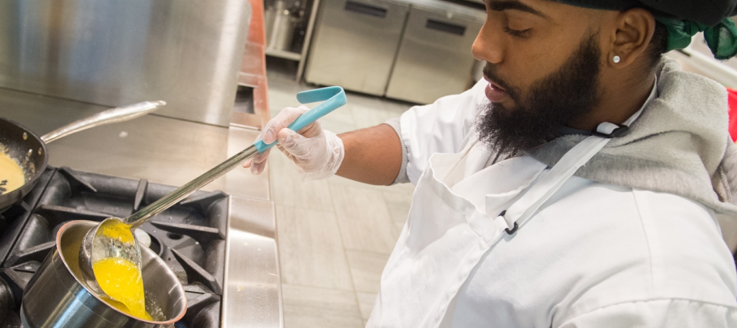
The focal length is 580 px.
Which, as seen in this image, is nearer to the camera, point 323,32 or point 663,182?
point 663,182

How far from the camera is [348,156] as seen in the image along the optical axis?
125 cm

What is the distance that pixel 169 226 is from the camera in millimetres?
1112

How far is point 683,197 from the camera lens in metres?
0.82

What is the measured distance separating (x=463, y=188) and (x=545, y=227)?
0.59ft

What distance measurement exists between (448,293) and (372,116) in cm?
357

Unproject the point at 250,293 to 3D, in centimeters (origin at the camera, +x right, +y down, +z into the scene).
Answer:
(-21, 23, 102)

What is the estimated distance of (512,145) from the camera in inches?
38.1

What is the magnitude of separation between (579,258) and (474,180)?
26cm

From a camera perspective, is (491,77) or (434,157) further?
(434,157)

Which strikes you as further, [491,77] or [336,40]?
[336,40]

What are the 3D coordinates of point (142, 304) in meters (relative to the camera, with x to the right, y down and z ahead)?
(-0.33, 0.21, 0.84)

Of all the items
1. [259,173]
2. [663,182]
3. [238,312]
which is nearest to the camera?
[663,182]

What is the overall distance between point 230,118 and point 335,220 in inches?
60.3

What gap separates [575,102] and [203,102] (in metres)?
1.04

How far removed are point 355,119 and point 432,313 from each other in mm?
3396

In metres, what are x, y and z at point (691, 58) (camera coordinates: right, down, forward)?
(1.83, -0.60, 3.41)

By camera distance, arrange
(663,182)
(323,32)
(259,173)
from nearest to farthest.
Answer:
(663,182) → (259,173) → (323,32)

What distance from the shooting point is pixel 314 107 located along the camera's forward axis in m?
1.02

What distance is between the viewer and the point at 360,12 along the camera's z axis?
14.5ft

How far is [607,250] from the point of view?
78cm

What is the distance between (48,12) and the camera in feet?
4.60

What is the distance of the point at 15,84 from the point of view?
4.89 feet
